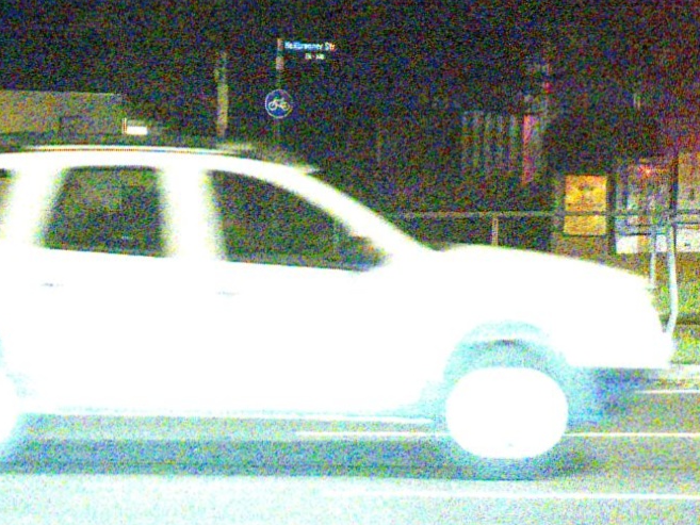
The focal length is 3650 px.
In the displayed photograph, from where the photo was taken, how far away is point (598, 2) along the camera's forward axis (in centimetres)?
5414

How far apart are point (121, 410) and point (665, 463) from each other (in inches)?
117

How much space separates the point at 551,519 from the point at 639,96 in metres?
47.5

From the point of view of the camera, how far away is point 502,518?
641 inches

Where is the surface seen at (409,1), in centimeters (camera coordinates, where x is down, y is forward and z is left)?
(-410, 5772, -93)

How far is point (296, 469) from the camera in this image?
60.4 feet

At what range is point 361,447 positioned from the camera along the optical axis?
17.7 meters

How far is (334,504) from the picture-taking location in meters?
16.7

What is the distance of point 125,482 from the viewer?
17482 millimetres

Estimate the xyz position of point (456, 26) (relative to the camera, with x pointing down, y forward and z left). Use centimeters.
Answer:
(-372, 5802, -168)

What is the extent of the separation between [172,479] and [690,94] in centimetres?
3402

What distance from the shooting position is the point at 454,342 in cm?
1807

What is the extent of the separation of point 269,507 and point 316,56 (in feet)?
128

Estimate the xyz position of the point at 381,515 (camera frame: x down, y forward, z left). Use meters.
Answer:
(1.13, 16.34, -0.14)

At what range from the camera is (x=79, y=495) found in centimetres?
1694

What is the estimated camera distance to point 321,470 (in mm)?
18363

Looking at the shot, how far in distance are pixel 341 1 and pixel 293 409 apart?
41271 mm

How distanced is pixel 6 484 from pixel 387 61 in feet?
135
